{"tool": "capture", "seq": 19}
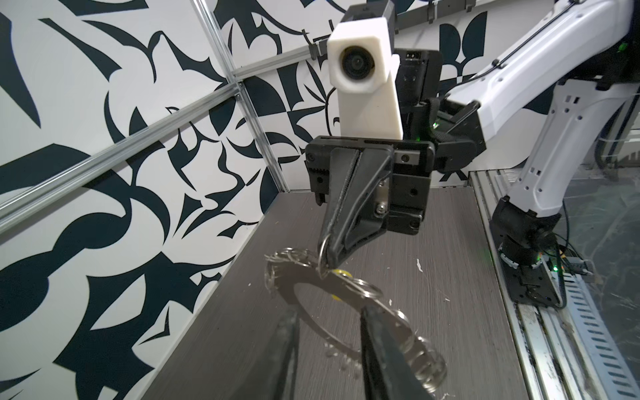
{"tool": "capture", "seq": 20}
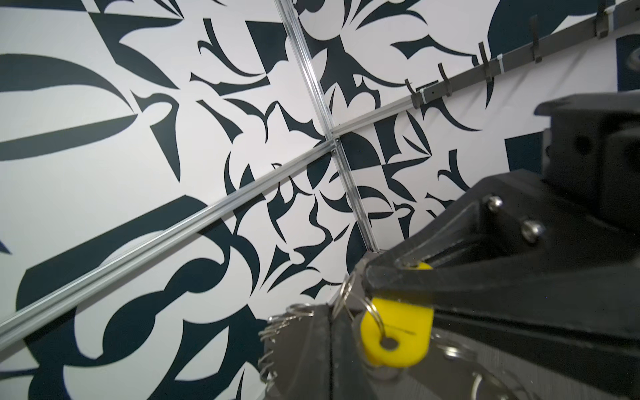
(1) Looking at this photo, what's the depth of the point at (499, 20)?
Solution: 17.4 inches
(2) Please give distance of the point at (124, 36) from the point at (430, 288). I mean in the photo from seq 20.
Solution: 24.7 inches
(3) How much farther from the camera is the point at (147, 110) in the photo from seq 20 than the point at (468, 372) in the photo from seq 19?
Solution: 2.9 inches
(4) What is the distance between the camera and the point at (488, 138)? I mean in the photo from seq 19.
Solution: 10.4 inches
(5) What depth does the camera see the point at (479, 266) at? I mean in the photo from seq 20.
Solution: 3.0 inches
